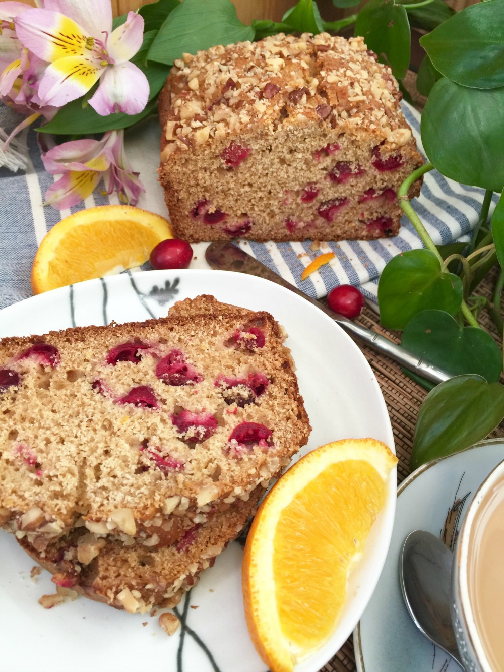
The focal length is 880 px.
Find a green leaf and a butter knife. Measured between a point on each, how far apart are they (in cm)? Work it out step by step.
Green leaf: at (119, 120), depth ~ 42.9 cm
Butter knife: at (374, 340), depth ~ 37.8 cm
Difference across the image ~ 15.9 cm
Depth difference = 42.9 - 37.8 = 5.1 cm
Total distance = sqrt(difference across the image**2 + depth difference**2) = sqrt(15.9**2 + 5.1**2) = 16.7 cm
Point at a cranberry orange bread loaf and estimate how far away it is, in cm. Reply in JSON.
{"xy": [284, 141], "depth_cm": 39.9}
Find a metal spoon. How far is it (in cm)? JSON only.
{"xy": [429, 589], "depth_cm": 29.9}
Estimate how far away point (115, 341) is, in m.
0.335
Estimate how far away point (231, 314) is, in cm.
34.3
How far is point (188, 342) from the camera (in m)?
0.334
